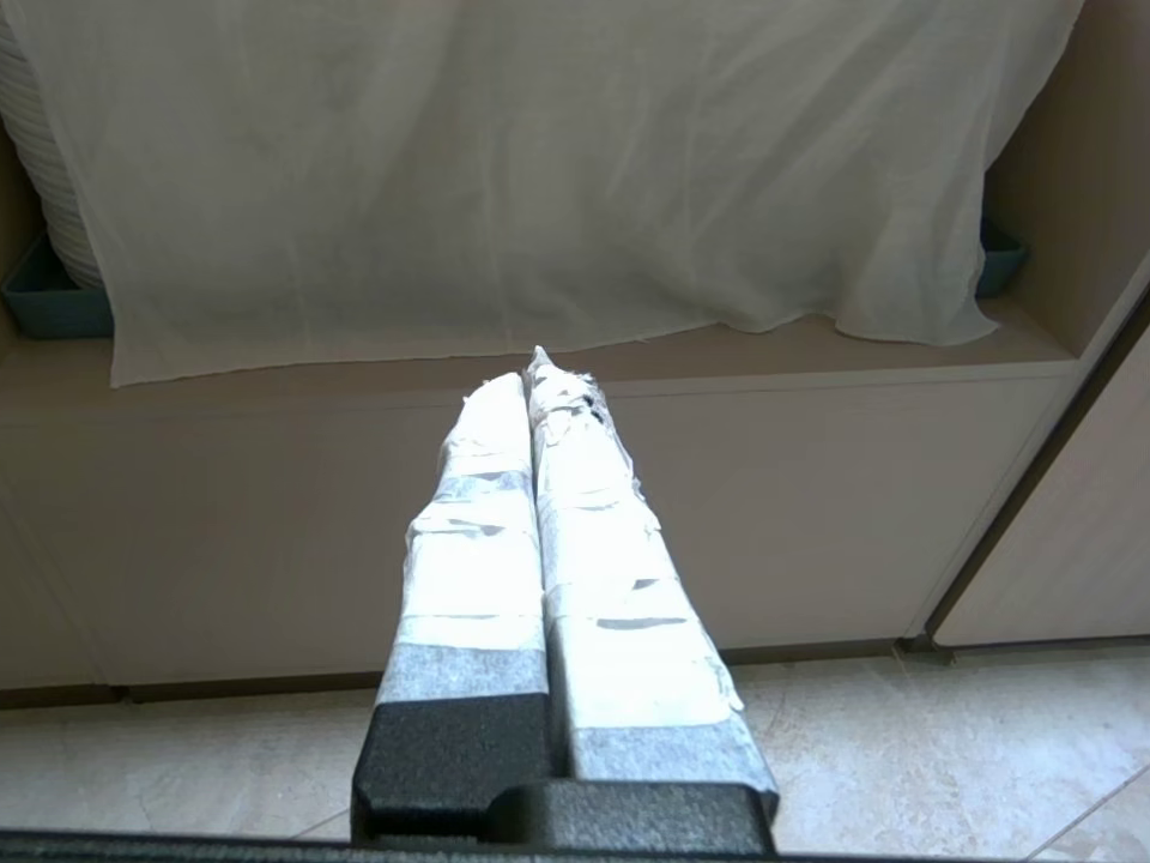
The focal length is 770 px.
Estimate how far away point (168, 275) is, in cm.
54.2
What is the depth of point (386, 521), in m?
0.613
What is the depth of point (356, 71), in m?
0.477
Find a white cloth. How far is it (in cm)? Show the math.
Location: (394, 177)
Edge pixels: (77, 192), (980, 192)
Size in pixels = 980 - 77 = 903 px
Actual size ≈ 60.8 cm
Depth = focal length × actual size / size in pixels = 770 × 60.8 / 903 = 51.8 cm
